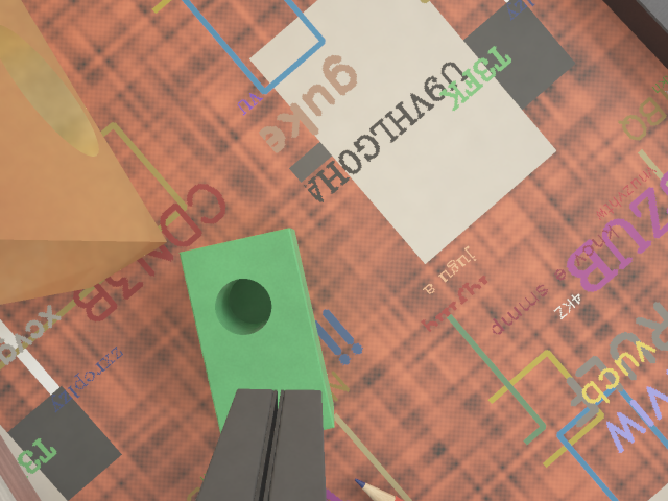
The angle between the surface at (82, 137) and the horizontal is 22°.
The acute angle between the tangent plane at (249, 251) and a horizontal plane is 0°.
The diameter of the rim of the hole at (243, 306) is 0.02 meters.
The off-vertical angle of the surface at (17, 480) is 0°.
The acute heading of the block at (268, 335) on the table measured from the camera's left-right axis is 77°.
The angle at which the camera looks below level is 89°.
